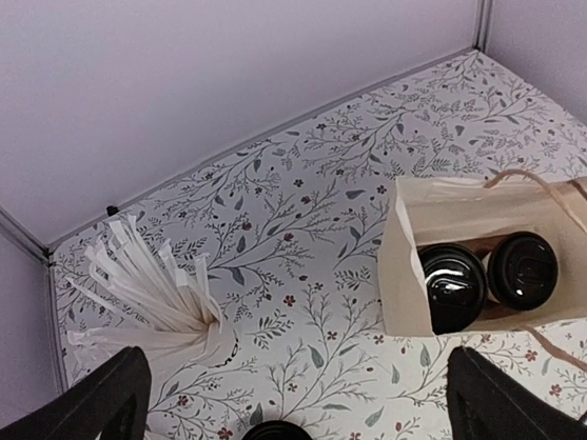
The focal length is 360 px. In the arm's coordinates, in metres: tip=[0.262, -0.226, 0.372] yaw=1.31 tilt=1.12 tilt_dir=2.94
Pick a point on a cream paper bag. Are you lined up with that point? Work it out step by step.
Cream paper bag: at (433, 211)
Going straight down, the gripper lands at: (336, 417)
Error right in the image: about 0.096 m
Error up in the image: about 0.147 m
Image right, in the arm's axes = (cos(yaw), sin(yaw)) = (cos(1.31), sin(1.31)) = (0.258, 0.966)
Image up, in the arm's axes = (-sin(yaw), cos(yaw)) = (-0.966, 0.258)
Move = error right * image right + error up * image up = 0.096 * (0.258, 0.966) + 0.147 * (-0.966, 0.258) = (-0.117, 0.131) m
New position = tip + move = (0.262, -0.226) + (-0.117, 0.131) = (0.145, -0.095) m
Distance to move = sqrt((-0.117)^2 + 0.131^2) = 0.176 m
Lined up (within 0.02 m)? 0.176 >= 0.02, so no
